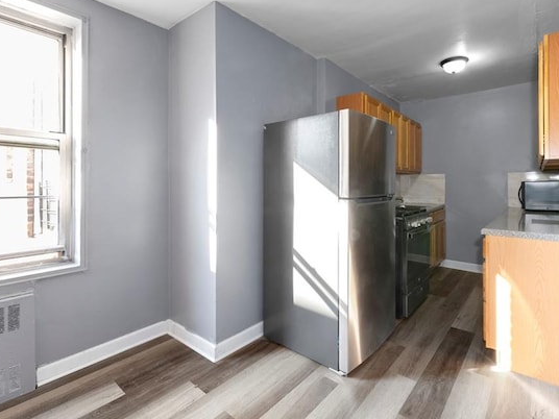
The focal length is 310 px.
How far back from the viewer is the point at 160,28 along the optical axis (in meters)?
2.52

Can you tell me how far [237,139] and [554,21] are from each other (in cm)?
266

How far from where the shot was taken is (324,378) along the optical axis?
1982 millimetres

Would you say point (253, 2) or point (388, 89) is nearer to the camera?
point (253, 2)

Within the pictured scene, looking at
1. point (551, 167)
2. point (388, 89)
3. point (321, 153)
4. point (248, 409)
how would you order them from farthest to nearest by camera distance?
point (388, 89)
point (551, 167)
point (321, 153)
point (248, 409)

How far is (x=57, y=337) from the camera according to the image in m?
2.09

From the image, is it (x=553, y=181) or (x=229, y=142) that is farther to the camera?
(x=553, y=181)

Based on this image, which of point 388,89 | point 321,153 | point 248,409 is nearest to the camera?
point 248,409

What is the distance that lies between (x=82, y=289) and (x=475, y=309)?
134 inches

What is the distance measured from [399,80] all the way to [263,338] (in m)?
3.36

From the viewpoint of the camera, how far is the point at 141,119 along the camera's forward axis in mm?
2435

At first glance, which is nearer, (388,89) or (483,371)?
(483,371)

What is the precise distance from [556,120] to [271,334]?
7.88ft

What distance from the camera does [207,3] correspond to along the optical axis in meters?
2.20

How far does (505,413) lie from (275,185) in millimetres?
1954

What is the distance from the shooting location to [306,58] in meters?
3.00

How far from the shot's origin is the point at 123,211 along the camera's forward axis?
7.78 feet

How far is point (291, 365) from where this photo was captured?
2.15m

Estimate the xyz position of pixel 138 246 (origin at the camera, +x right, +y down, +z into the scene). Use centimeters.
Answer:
(-110, 29, 246)

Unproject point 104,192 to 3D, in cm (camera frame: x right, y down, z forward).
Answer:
(-125, -12, 227)

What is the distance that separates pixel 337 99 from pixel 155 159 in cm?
196

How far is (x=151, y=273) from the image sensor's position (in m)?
2.55

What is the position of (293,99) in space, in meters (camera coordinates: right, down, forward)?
(0.14, -1.02, 2.85)
